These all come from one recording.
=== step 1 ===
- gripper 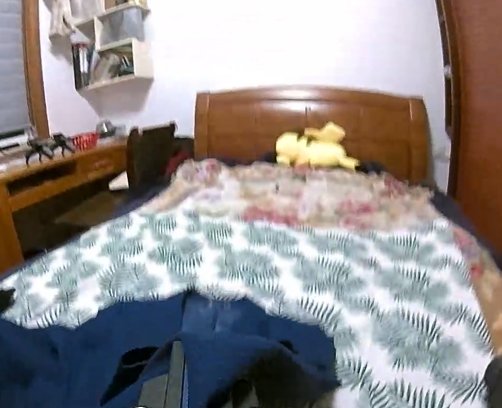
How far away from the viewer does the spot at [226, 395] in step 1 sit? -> The spot at [226, 395] in step 1 sits about 0.3 feet away.
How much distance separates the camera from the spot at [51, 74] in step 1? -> About 5.7 feet from the camera.
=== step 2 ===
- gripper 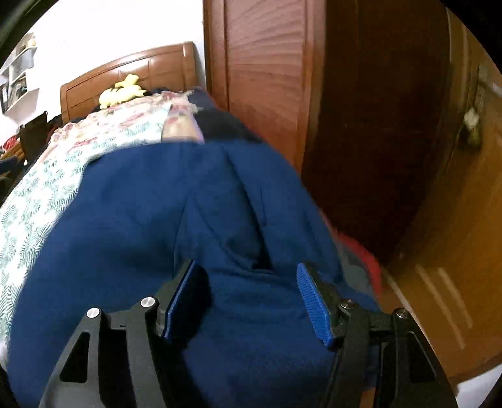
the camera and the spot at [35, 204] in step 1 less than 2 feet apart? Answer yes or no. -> No
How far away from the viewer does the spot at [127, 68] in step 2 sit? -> 3.9 feet, roughly.
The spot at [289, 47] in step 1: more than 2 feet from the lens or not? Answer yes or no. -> Yes
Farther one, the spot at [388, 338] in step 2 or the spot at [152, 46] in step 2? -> The spot at [152, 46] in step 2 is further.
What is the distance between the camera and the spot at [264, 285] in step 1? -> Looks like 2.2 feet.
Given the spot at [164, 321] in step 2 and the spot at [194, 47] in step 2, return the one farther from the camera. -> the spot at [194, 47] in step 2
